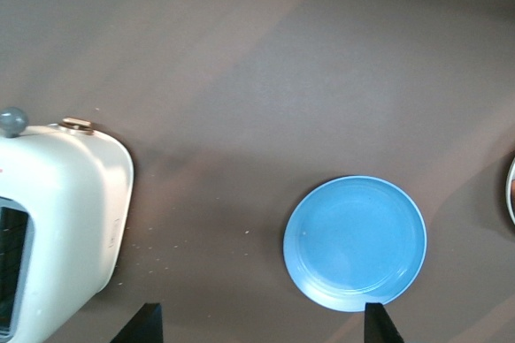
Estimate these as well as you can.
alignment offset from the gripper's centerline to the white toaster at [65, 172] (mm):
left by 196 / up by 56
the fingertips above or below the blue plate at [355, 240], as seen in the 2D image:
below
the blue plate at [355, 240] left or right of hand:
right
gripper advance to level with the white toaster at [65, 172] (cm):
15.9
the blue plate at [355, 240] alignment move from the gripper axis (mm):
right by 110 / down by 54
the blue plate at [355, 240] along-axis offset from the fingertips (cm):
32.8
